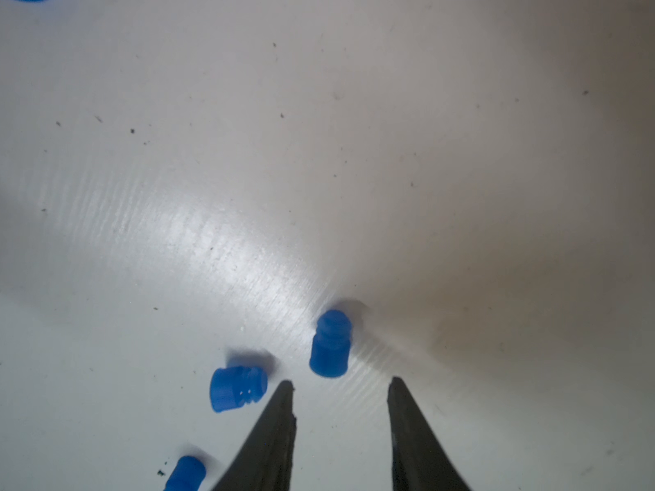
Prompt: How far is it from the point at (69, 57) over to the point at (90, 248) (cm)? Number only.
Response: 6.8

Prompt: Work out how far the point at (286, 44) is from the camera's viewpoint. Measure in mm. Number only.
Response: 93

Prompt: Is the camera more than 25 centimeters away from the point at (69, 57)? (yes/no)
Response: No.

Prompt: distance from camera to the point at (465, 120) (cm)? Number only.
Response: 9.4

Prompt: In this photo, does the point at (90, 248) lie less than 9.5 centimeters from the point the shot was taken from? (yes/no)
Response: No.

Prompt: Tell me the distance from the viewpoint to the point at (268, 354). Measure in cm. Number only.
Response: 12.6

